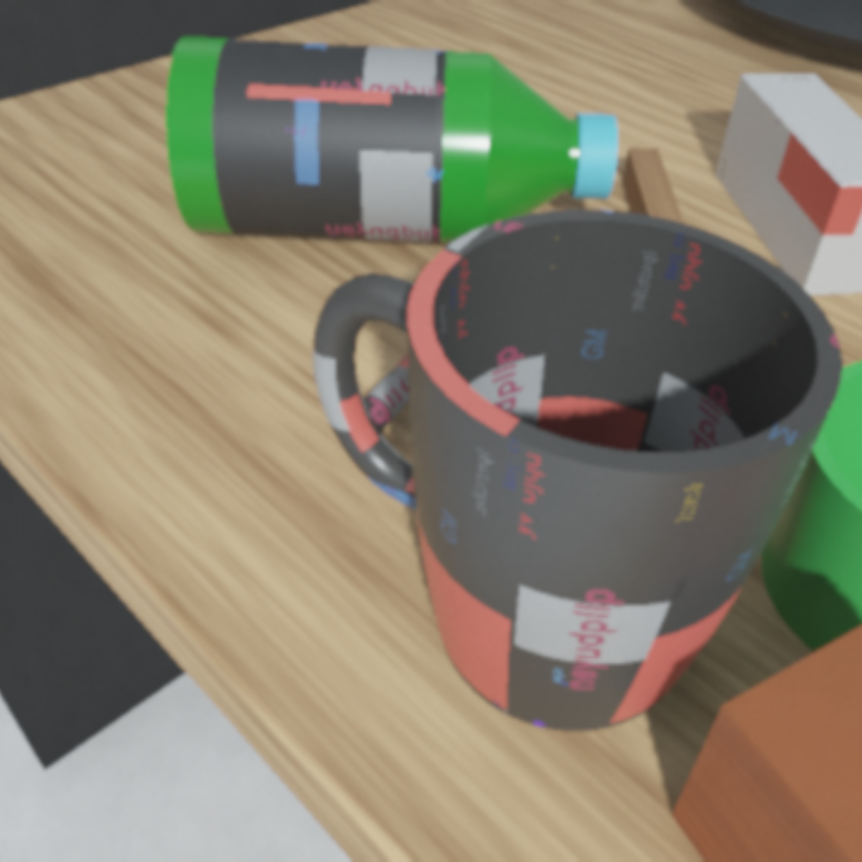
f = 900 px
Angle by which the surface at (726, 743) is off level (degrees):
90°
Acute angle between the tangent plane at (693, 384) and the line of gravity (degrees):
3°
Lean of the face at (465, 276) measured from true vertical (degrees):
1°
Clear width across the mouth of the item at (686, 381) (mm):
69 millimetres
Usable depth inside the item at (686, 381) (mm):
89 millimetres
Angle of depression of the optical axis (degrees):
43°
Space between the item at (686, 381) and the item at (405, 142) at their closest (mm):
109 millimetres
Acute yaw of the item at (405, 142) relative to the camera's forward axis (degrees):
89°
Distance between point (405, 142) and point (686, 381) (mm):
145 millimetres
